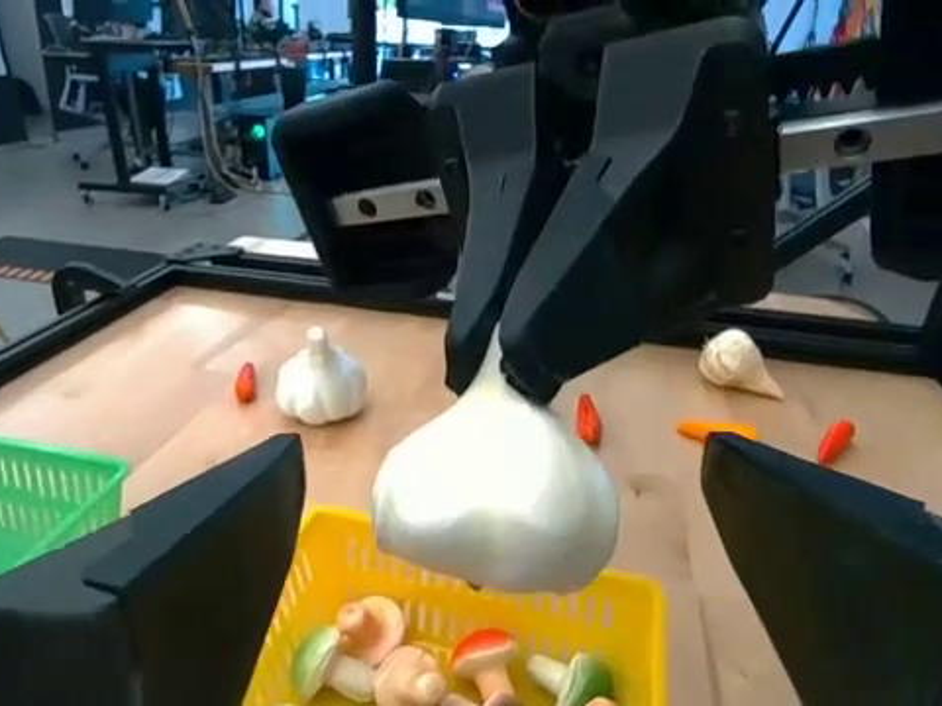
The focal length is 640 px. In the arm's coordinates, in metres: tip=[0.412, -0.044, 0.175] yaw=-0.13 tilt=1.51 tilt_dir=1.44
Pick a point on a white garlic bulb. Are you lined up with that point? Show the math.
White garlic bulb: pixel (497, 489)
Where the gripper would land if it went straight down: (505, 470)
Gap right in the image ≈ -0.004 m
Gap up in the image ≈ -0.019 m
Image right, in the arm's axes = (cos(yaw), sin(yaw)) = (cos(-0.13), sin(-0.13)) = (0.992, -0.130)
Image up, in the arm's axes = (-sin(yaw), cos(yaw)) = (0.130, 0.992)
Move = gap right × image right + gap up × image up = -0.004 × (0.992, -0.130) + (-0.019) × (0.130, 0.992) = (-0.006, -0.018) m
New position = tip + move = (0.412, -0.044) + (-0.006, -0.018) = (0.406, -0.062) m
Length of the move = √((-0.006)² + (-0.018)²) = 0.019 m
Lined up (within 0.02 m)? 0.019 < 0.02, so yes
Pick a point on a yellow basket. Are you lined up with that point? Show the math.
Yellow basket: pixel (648, 601)
Where the gripper would land if it went straight down: (505, 470)
Gap right in the image ≈ 0.073 m
Gap up in the image ≈ 0.092 m (measured in the arm's xy plane; from this camera angle, the point appears below the landing spot)
Image right, in the arm's axes = (cos(yaw), sin(yaw)) = (cos(-0.13), sin(-0.13)) = (0.992, -0.130)
Image up, in the arm's axes = (-sin(yaw), cos(yaw)) = (0.130, 0.992)
Move = gap right × image right + gap up × image up = 0.073 × (0.992, -0.130) + 0.092 × (0.130, 0.992) = (0.084, 0.082) m
New position = tip + move = (0.412, -0.044) + (0.084, 0.082) = (0.496, 0.038) m
Length of the move = √(0.084² + 0.082²) = 0.117 m
Lined up (within 0.02 m)? 0.117 ≥ 0.02, so no
